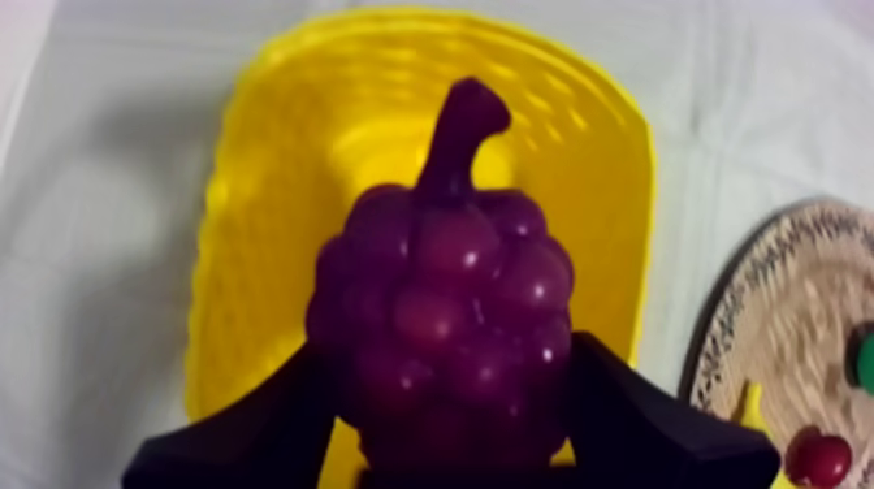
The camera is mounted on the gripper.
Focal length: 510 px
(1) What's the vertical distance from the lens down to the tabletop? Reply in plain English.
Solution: The camera is at 313 mm.
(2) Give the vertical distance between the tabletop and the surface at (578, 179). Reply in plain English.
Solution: It's 56 mm up.
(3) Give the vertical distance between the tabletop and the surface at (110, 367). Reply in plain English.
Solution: Its height is 0 mm.
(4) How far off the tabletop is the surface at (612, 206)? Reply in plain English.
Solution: It's 85 mm up.
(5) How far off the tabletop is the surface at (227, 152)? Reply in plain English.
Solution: It's 113 mm up.
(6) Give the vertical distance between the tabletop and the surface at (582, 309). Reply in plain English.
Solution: Its height is 68 mm.
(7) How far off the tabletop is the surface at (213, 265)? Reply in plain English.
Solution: Its height is 115 mm.
